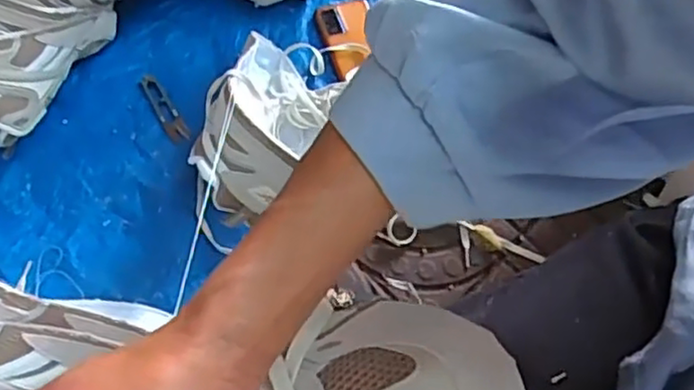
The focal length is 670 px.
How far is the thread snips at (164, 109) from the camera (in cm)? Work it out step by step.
Edges: (144, 76), (184, 142)
Real size ≈ 9.2 cm
Apparent size = √((184 - 144)² + (142 - 76)²) = 77 px
Depth = focal length · real size / apparent size = 670 · 9.2 / 77 = 80.1 cm
